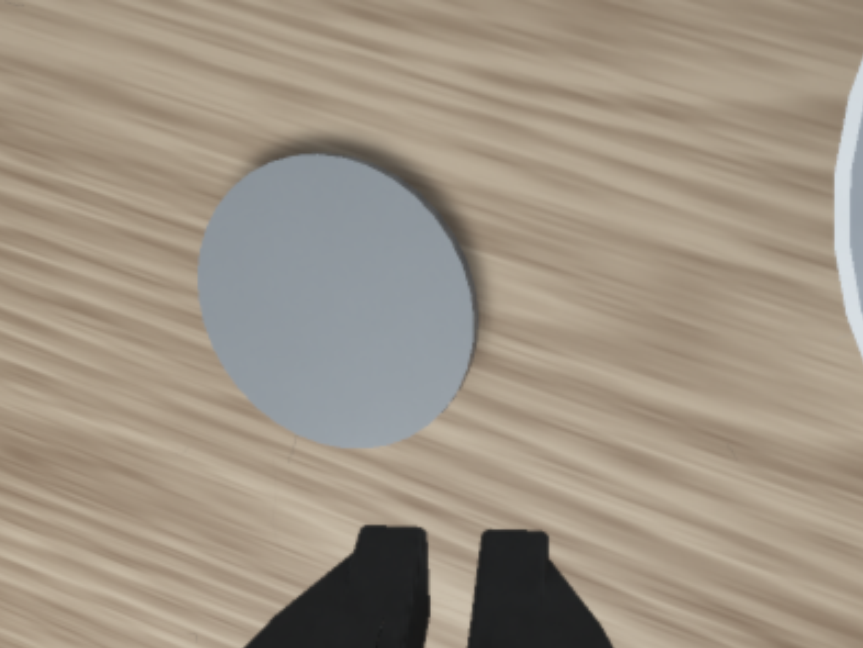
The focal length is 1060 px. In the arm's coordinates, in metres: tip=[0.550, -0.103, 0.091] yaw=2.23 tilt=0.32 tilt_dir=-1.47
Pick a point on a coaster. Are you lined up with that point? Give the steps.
Coaster: at (337, 299)
Going straight down, the gripper lands at: (707, 241)
Gap right in the picture ≈ -0.102 m
Gap up in the picture ≈ -0.026 m
Picture right, in the arm's axes = (cos(yaw), sin(yaw)) = (cos(2.23), sin(2.23)) = (-0.612, 0.790)
Picture up, in the arm's axes = (-sin(yaw), cos(yaw)) = (-0.790, -0.612)
Move = gap right × picture right + gap up × picture up = -0.102 × (-0.612, 0.790) + (-0.026) × (-0.790, -0.612) = (0.083, -0.065) m
Target = tip + move = (0.550, -0.103) + (0.083, -0.065) = (0.633, -0.168) m
Length of the move = √(0.083² + (-0.065)²) = 0.105 m
Lined up (within 0.02 m)? 0.105 ≥ 0.02, so no
